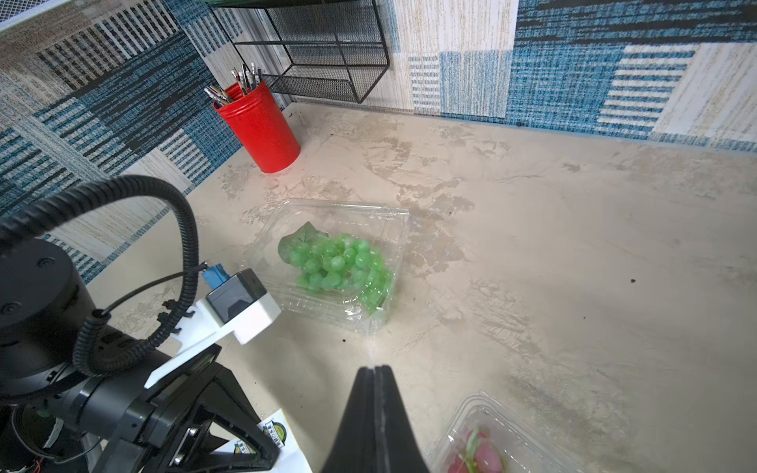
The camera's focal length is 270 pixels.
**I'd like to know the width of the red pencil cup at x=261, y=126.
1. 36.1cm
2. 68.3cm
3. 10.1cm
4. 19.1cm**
3. 10.1cm

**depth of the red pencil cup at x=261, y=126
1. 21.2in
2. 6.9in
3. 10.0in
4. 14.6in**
1. 21.2in

